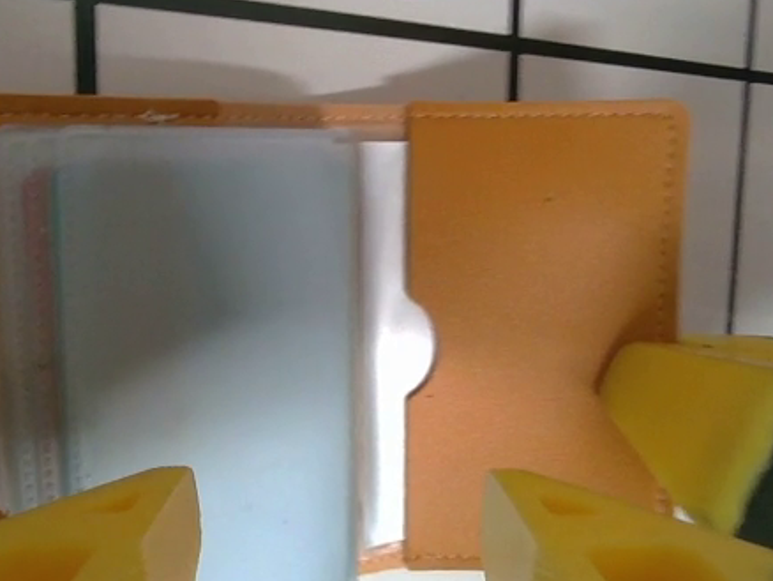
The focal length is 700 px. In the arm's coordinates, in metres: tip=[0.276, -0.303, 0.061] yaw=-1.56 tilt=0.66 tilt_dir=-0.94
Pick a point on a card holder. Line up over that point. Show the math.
Card holder: at (528, 297)
Where the gripper would land: (238, 426)
Gap right in the image: about 0.064 m
Gap up in the image: about 0.018 m
Image right, in the arm's axes = (cos(yaw), sin(yaw)) = (cos(-1.56), sin(-1.56)) = (0.011, -1.000)
Image up, in the arm's axes = (-sin(yaw), cos(yaw)) = (1.000, 0.011)
Move = gap right * image right + gap up * image up = 0.064 * (0.011, -1.000) + 0.018 * (1.000, 0.011) = (0.019, -0.064) m
Target = tip + move = (0.276, -0.303) + (0.019, -0.064) = (0.295, -0.367) m
Distance to move = sqrt(0.019^2 + (-0.064)^2) = 0.067 m
Lined up to begin with (within 0.02 m)? 0.067 >= 0.02, so no
